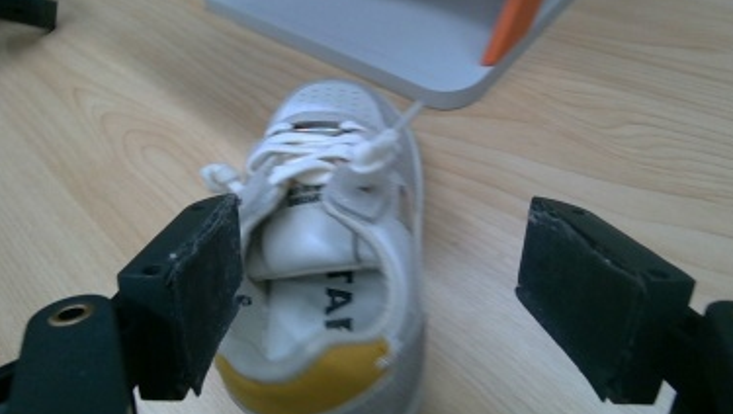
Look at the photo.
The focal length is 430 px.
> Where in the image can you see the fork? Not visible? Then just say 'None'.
None
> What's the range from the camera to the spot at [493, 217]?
Approx. 18.6 centimeters.
